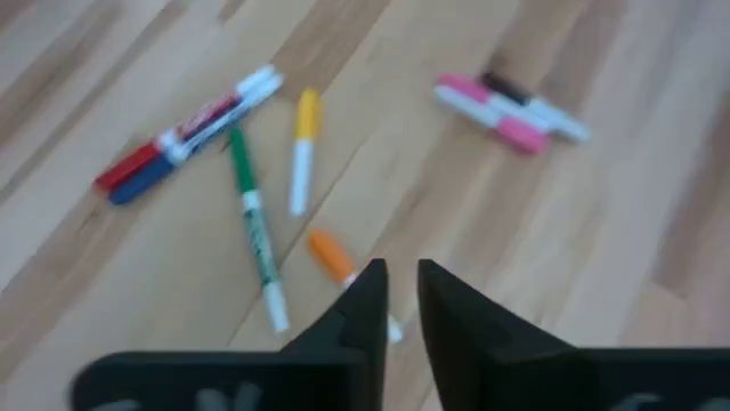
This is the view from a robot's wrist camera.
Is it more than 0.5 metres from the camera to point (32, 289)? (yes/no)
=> no
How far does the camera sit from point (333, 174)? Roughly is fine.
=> 0.25 metres
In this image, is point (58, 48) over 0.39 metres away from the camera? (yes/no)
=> no
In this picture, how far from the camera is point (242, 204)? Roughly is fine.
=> 0.24 metres
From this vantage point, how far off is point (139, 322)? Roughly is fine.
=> 0.22 metres
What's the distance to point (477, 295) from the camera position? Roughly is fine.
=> 0.08 metres
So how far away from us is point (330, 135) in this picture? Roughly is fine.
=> 0.26 metres
